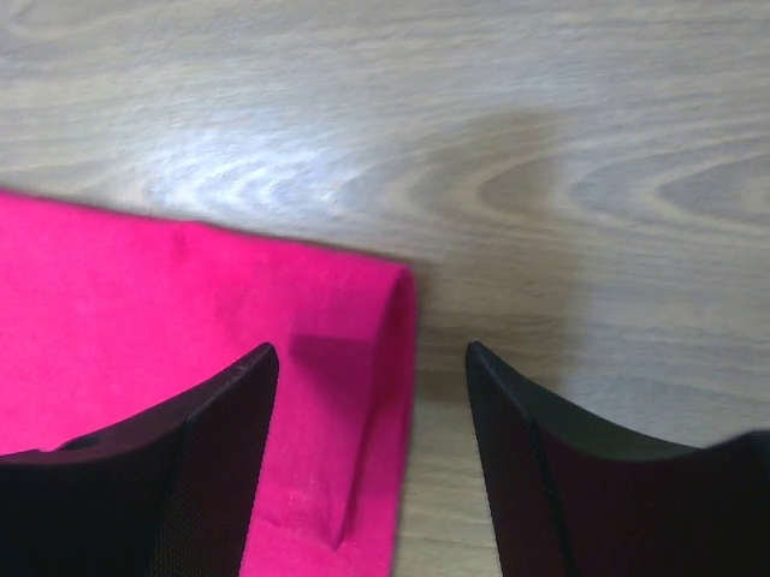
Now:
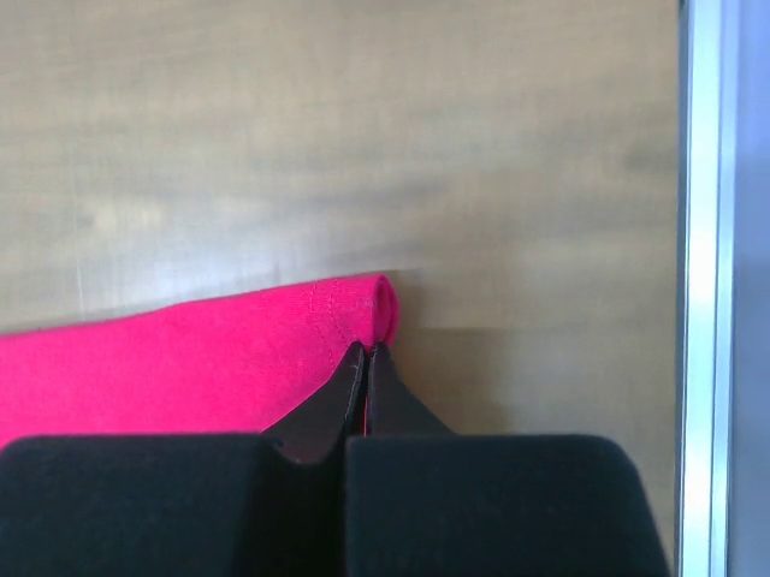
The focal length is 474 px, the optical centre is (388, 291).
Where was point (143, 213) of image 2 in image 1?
out of view
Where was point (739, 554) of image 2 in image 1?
out of view
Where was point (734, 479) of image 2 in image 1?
out of view
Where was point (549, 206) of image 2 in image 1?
out of view
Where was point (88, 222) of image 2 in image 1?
out of view
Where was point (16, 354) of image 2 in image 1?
out of view
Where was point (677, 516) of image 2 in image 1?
out of view
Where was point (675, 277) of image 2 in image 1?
out of view
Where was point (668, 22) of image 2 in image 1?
out of view
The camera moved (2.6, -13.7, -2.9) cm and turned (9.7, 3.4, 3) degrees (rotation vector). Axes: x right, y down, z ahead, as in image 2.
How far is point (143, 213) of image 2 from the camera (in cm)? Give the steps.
Same point in image 1: out of view, so can't triangulate
Depth ≈ 17.6 cm
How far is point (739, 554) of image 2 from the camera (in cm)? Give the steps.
Same point in image 1: out of view, so can't triangulate
Depth ≈ 15.5 cm
